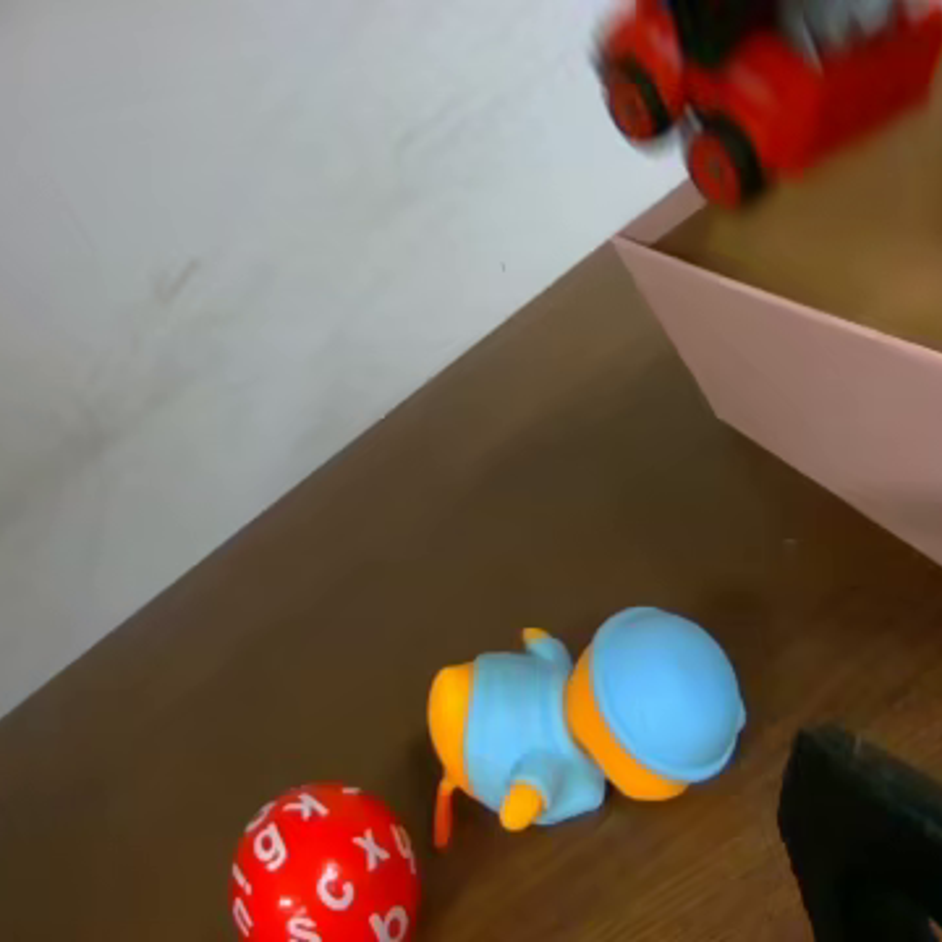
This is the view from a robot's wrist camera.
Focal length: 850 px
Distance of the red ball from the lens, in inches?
Approximately 10.4 in

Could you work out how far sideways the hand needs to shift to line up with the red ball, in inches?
Left 0.8 in

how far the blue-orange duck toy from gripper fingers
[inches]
Approximately 7.7 in

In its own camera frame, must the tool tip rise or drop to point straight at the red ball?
Down

